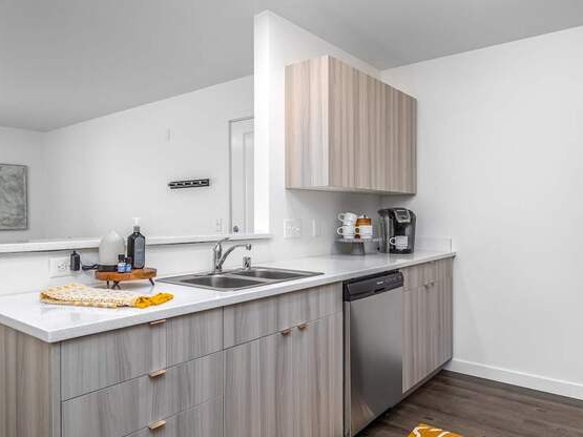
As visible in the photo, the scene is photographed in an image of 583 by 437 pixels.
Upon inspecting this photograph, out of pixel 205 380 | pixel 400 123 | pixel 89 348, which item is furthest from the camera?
pixel 400 123

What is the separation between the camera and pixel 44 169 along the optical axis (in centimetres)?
523

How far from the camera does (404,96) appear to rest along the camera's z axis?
10.8 feet

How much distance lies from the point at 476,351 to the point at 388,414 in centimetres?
102

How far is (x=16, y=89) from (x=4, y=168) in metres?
0.81

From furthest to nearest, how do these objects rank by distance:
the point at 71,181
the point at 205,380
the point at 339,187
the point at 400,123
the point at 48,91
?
the point at 71,181, the point at 48,91, the point at 400,123, the point at 339,187, the point at 205,380

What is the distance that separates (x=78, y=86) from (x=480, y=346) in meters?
4.25

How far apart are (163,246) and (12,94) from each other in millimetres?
3286

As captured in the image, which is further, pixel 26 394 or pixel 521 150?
pixel 521 150

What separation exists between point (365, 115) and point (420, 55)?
0.90 meters

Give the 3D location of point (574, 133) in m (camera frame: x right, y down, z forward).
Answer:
(1.84, -0.55, 2.75)

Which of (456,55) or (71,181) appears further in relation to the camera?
(71,181)

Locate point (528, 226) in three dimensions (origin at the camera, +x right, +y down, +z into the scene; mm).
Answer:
(1639, 54, 2922)

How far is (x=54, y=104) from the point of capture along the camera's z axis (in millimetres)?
4723

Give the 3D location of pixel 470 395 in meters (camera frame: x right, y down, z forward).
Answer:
(1.17, 1.16, 2.78)

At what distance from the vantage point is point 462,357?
3.20 metres

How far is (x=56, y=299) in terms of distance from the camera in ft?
4.78

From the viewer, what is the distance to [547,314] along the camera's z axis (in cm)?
285

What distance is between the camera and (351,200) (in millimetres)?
3380

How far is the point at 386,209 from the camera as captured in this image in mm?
3294

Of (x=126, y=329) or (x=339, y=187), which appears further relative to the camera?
(x=339, y=187)

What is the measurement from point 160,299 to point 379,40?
2.42 m

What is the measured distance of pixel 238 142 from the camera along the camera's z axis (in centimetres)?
407
